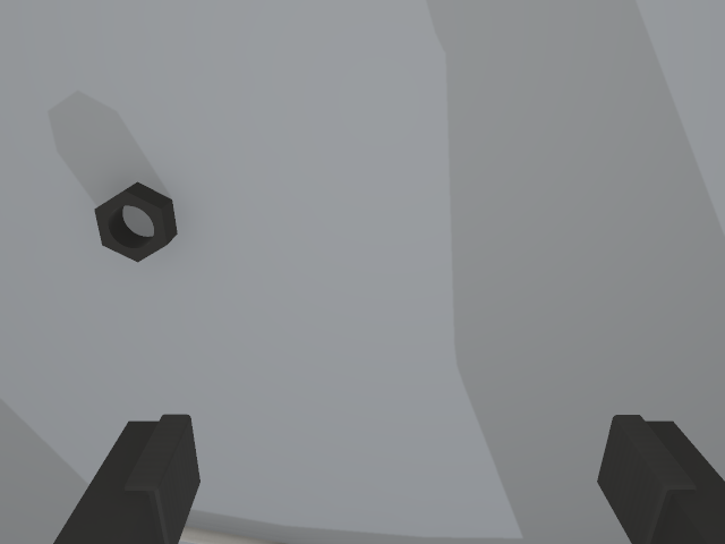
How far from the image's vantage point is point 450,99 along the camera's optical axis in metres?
0.123

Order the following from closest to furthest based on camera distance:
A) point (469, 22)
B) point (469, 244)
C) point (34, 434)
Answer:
point (469, 22), point (469, 244), point (34, 434)

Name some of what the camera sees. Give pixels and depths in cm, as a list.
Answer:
- nut (124, 235): 13.1 cm

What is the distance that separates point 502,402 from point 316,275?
0.070 metres

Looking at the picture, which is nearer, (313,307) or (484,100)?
(484,100)

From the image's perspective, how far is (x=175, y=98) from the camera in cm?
12.2

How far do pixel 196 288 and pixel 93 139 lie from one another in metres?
0.045

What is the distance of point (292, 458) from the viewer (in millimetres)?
167

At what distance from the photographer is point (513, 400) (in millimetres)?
159

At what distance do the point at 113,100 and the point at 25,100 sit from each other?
0.068 feet

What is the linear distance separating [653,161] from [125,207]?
134 mm

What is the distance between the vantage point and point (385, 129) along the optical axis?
0.125 meters

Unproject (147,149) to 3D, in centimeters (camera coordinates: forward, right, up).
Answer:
(12.7, -5.3, 3.0)

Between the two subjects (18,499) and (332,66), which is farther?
(18,499)

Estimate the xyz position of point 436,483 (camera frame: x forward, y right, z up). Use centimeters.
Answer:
(17.2, 2.5, -7.1)

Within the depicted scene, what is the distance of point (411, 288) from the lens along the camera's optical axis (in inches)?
5.62

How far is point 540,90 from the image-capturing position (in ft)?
0.400

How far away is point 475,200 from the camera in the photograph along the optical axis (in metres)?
0.133
